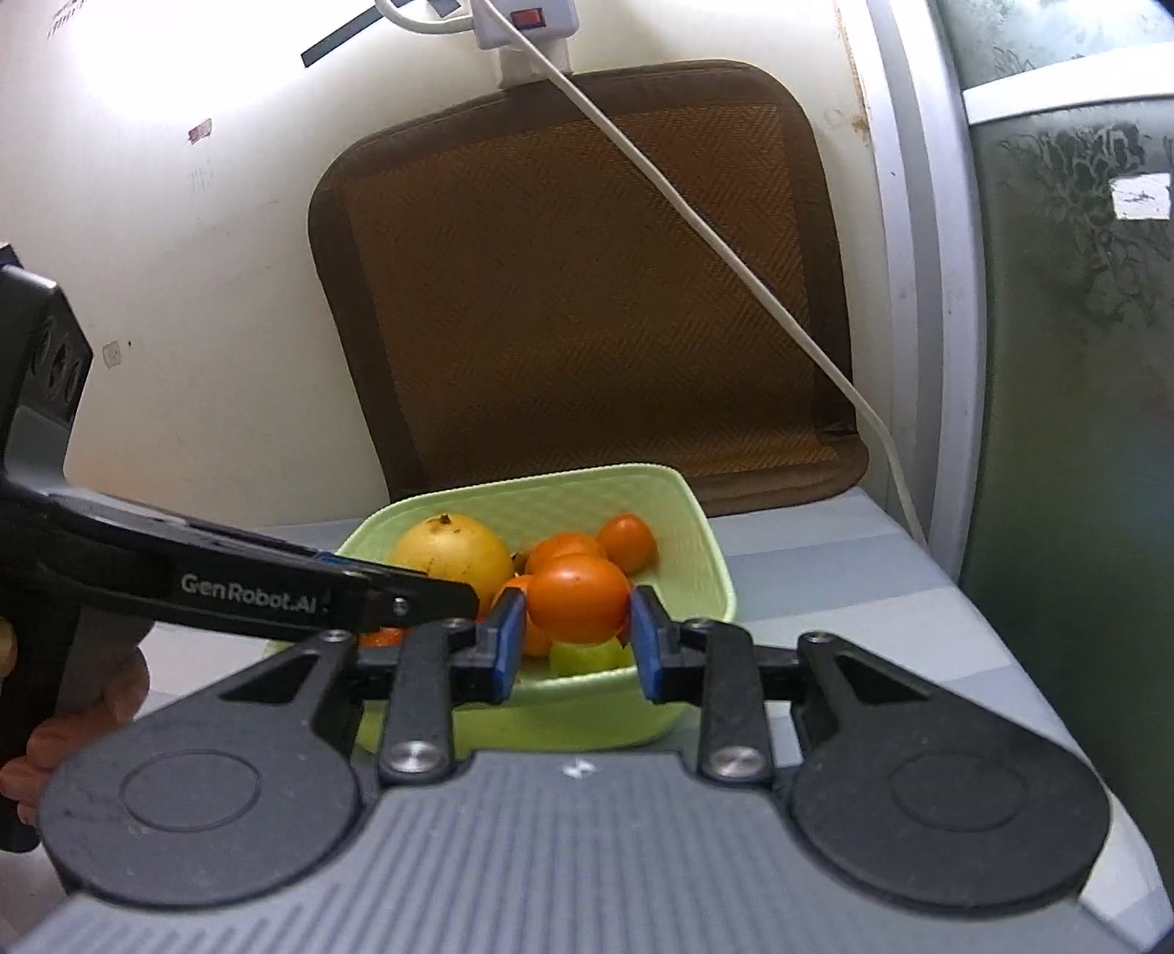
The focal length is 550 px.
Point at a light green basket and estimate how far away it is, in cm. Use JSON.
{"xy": [601, 710], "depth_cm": 14.0}
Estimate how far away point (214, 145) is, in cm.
30.5
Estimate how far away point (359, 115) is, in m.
0.288
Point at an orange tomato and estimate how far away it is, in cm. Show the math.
Pixel: (577, 597)
Opposite edges: (573, 642), (582, 555)
Size in the image = sqrt((582 - 573)^2 + (642 - 555)^2) = 87 px
Actual size ≈ 2.3 cm
Depth = focal length * actual size / size in the image = 550 * 2.3 / 87 = 14.5 cm
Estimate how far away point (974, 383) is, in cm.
24.6
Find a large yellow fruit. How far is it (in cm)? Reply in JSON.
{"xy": [454, 548], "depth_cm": 23.0}
